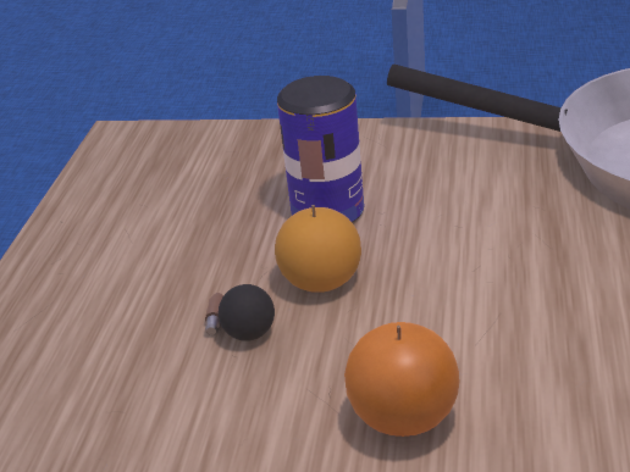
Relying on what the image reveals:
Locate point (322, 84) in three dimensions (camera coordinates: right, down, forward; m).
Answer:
(0.007, -0.127, 0.817)

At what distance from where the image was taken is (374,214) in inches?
34.21

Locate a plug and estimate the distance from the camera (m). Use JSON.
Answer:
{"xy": [213, 315], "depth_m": 0.755}

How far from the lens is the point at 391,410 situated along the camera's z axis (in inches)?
24.10

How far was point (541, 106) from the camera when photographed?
905 millimetres

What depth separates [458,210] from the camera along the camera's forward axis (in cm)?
86.1

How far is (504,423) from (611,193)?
0.28 meters

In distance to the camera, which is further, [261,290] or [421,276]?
[421,276]

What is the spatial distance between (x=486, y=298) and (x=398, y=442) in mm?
163

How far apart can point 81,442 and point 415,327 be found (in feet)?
0.80

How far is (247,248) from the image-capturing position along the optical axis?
2.768 feet

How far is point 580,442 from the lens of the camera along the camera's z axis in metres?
0.63

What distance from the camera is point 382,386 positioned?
61.1cm

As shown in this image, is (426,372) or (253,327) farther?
(253,327)

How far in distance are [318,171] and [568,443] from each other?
0.31 m

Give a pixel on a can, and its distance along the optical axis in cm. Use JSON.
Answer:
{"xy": [321, 145], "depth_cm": 80.1}

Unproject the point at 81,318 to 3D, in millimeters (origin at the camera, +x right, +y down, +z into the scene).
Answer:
(-188, 67, 784)

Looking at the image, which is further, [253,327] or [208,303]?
[208,303]

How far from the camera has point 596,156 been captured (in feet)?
2.97

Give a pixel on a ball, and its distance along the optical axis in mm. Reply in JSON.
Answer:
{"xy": [246, 312], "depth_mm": 716}
